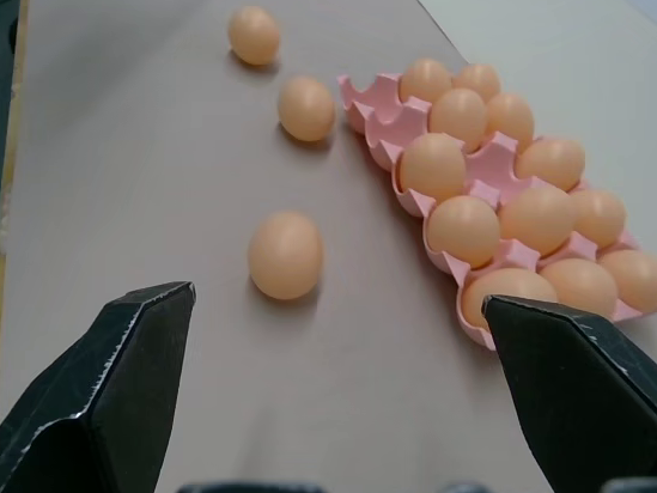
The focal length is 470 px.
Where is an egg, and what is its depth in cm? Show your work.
Location: (286, 250)
Endpoints: (248, 256), (322, 256)
Size in the image = 322 - 248 = 74 px
Actual size ≈ 3.7 cm
Depth = focal length · actual size / size in the image = 470 · 3.7 / 74 = 23.5 cm
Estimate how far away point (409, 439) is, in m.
0.21
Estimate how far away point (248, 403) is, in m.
0.21
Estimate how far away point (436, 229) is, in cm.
25.6
